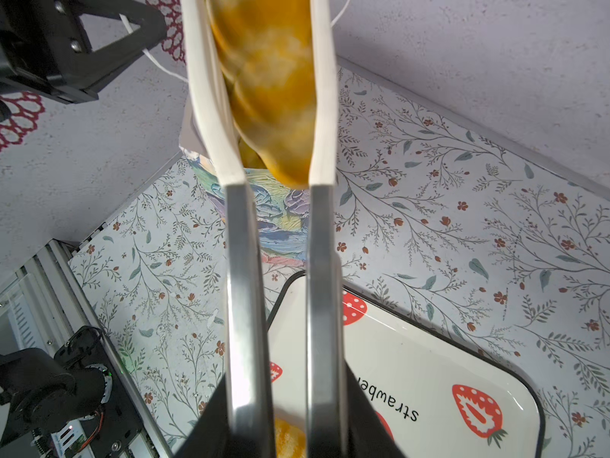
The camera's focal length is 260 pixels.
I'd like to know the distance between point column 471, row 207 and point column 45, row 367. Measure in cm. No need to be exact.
64 cm
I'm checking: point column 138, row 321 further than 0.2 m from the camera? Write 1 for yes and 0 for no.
1
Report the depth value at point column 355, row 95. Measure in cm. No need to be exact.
56 cm
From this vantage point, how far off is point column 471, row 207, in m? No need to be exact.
0.45 m
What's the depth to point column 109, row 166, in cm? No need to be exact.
52 cm
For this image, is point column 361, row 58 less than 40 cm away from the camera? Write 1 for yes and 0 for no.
0
